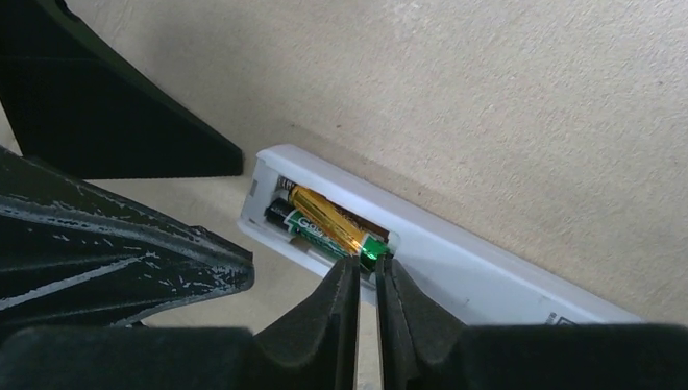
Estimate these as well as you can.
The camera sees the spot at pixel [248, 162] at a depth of 19.4 cm.
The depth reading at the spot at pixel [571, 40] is 13.8 cm.
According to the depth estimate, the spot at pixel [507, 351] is 3.4 cm from the camera.
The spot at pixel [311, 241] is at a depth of 17.0 cm.
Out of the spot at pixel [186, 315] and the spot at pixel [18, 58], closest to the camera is the spot at pixel [18, 58].
